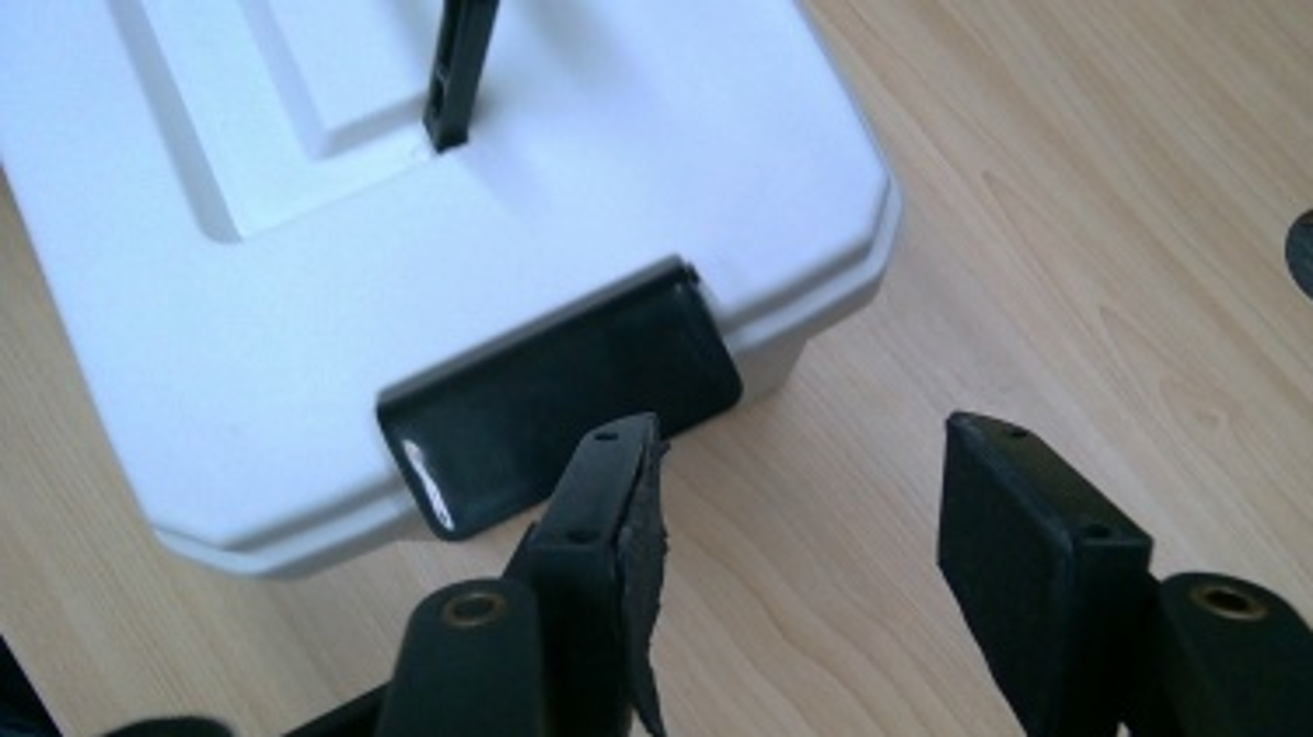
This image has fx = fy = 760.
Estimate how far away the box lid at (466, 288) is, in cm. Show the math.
True size ~ 17.3 cm
Opposite edges: (50, 288), (874, 288)
Apparent size = 874 - 50 = 824 px
Distance from the camera = focal length * true size / apparent size = 760 * 17.3 / 824 = 16.0 cm
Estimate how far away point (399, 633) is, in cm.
28.2
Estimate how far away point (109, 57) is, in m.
0.168
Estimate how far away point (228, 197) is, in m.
0.167
